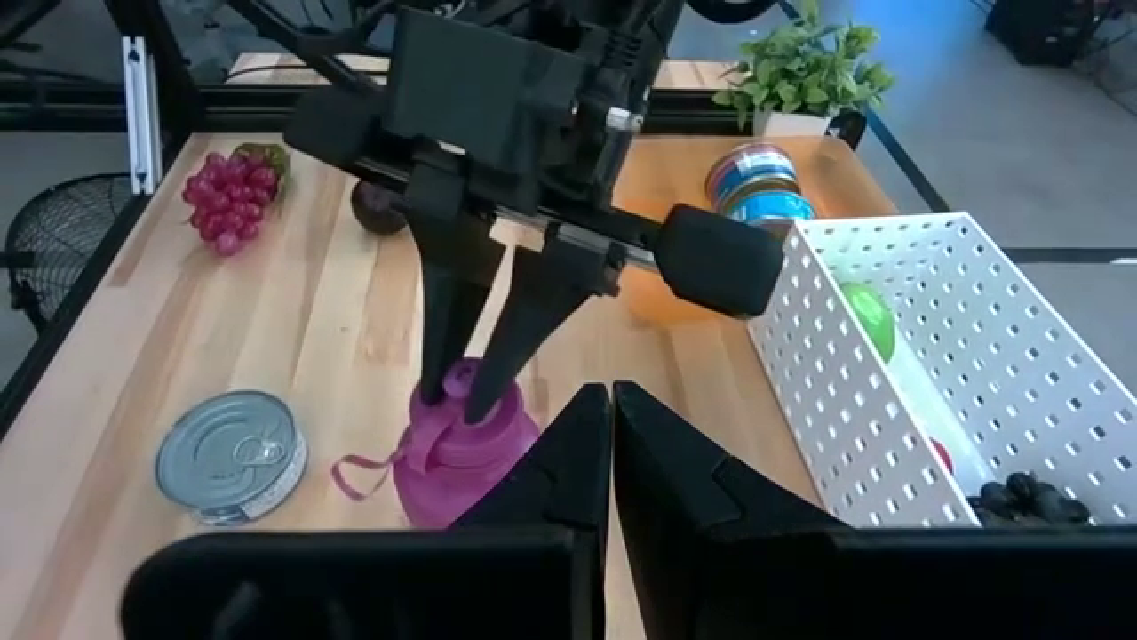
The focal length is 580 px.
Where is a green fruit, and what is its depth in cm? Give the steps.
Position in the image: (882, 322)
Endpoints: (854, 283), (894, 348)
Span in the image = √((894 − 854)² + (348 − 283)²) = 76 px
Real span ≈ 5.5 cm
Depth = focal length × real span / span in the image = 580 × 5.5 / 76 = 42.0 cm
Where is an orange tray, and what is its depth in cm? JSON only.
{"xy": [668, 162], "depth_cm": 65.0}
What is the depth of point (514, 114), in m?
0.15
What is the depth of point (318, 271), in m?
0.52
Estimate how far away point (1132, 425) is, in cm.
32.5
